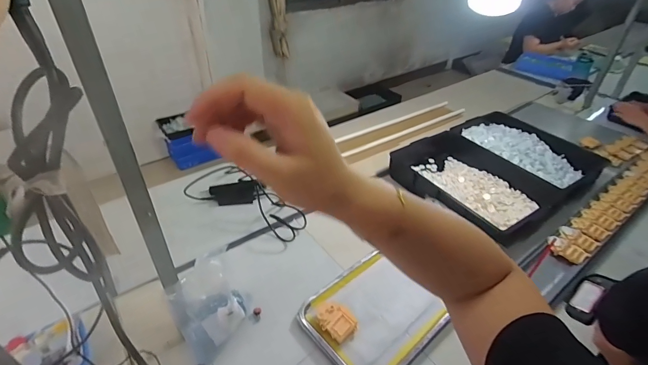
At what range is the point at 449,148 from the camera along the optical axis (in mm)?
1437

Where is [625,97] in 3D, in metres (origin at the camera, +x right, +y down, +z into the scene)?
(1.642, -0.463, 1.884)

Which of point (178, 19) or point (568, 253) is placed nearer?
point (568, 253)

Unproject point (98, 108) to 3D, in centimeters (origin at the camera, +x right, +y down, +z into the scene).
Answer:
(-29.5, -9.6, 45.2)

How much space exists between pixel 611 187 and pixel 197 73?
7.884 feet

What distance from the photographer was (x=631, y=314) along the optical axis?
1.961 ft

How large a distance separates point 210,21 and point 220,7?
4.23 inches

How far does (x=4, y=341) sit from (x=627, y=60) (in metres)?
3.02

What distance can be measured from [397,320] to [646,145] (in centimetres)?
145.7

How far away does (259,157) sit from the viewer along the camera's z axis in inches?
7.82

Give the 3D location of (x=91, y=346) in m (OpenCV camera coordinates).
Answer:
(-0.500, 0.352, 0.743)

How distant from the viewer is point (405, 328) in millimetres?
827

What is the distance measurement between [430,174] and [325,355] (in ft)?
2.68

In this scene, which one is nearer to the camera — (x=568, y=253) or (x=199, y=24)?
(x=568, y=253)

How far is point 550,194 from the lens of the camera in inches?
46.56

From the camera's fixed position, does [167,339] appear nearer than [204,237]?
Yes

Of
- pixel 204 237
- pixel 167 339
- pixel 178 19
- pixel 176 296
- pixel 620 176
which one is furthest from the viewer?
pixel 178 19

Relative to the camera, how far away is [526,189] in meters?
1.23

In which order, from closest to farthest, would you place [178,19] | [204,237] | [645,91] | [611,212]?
[204,237], [611,212], [645,91], [178,19]

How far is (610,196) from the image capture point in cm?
123.3

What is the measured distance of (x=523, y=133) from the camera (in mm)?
1448

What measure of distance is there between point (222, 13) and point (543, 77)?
6.811ft

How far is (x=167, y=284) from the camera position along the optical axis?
681mm
